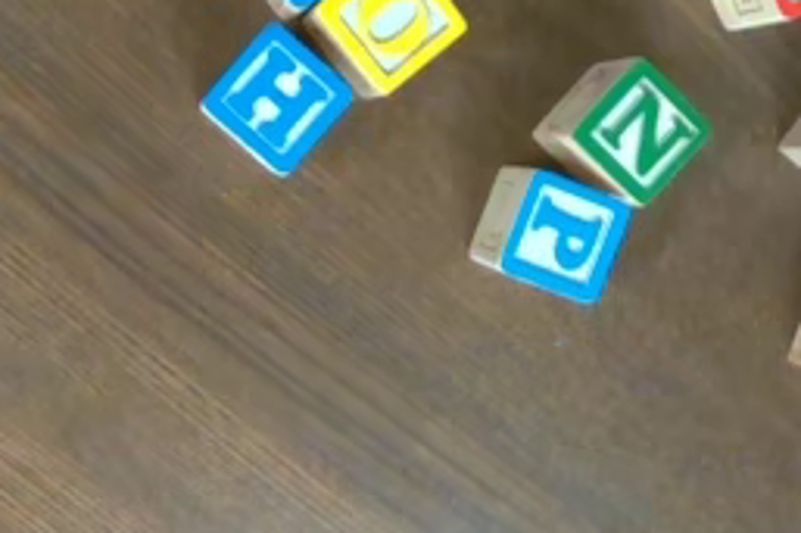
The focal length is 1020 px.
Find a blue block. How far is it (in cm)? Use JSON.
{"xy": [285, 98], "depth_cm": 27.1}
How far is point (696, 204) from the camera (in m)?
0.313
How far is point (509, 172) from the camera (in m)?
0.296
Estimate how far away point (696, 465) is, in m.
0.319
